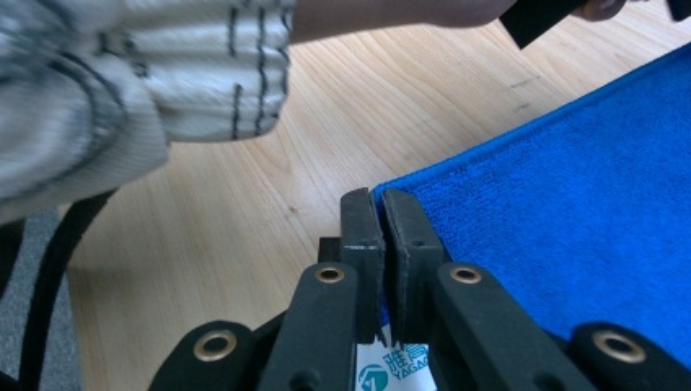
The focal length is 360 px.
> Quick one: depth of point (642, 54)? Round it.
Estimated at 29 centimetres.
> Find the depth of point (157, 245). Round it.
Looks like 19 centimetres.
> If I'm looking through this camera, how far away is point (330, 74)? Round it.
Around 28 centimetres.
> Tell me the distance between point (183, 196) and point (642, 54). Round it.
Close to 37 centimetres.
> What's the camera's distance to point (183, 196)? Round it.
It's 21 centimetres away.
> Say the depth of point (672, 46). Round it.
About 30 centimetres from the camera.
